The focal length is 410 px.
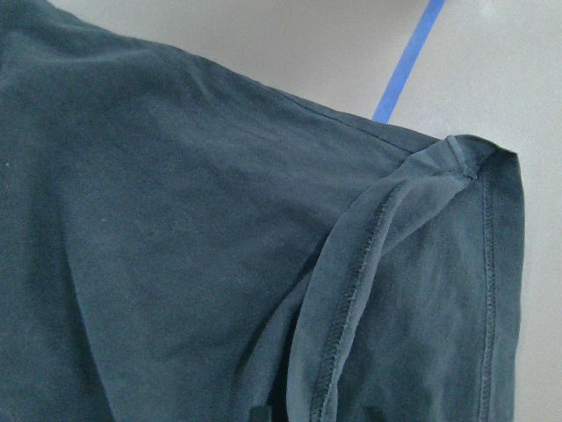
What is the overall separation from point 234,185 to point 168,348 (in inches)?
3.47

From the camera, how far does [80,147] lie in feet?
0.701

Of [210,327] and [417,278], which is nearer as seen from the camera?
[210,327]

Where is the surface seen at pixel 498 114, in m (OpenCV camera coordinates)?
(0.140, -0.061, 0.262)

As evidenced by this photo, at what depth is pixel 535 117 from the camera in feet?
0.869

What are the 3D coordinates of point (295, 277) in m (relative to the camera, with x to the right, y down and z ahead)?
(0.007, 0.034, 0.207)

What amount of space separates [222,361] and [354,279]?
0.073m

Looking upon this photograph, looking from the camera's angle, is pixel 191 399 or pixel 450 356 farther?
pixel 450 356

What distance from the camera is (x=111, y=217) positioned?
20.7cm

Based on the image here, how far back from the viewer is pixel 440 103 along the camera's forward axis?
26.0cm

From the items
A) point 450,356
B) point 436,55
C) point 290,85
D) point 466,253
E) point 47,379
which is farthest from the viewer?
point 436,55

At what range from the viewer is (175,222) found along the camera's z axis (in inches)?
8.29

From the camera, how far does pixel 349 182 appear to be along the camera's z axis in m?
0.233

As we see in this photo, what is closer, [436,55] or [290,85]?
[290,85]

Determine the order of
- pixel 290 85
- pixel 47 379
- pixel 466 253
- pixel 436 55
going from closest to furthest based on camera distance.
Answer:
1. pixel 47 379
2. pixel 466 253
3. pixel 290 85
4. pixel 436 55

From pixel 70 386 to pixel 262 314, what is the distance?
0.299ft

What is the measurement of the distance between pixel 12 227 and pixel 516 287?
262mm

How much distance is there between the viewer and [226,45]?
10.10 inches

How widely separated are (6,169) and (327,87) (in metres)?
0.182

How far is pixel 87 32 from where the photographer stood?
0.757ft

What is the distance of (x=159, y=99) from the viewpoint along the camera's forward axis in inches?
9.01

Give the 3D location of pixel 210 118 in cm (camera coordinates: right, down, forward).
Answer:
(-4.1, -5.3, 23.4)
